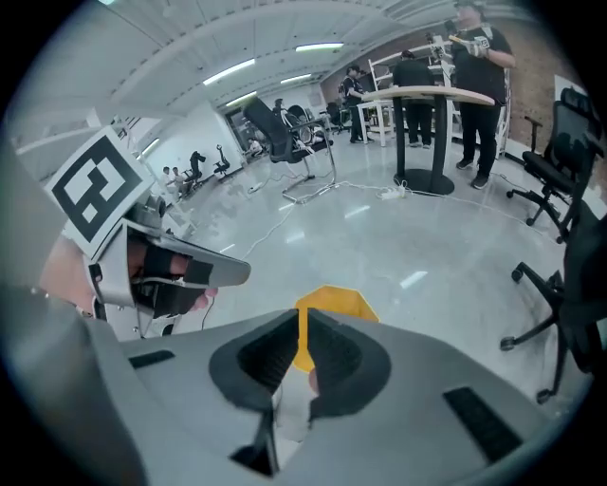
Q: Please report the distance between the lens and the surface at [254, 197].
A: Around 1.92 m
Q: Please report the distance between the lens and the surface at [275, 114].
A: Around 0.94 m
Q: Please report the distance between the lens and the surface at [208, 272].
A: Around 0.11 m
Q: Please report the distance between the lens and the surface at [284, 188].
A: Around 1.79 m
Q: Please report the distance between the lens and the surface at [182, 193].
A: Around 3.88 m
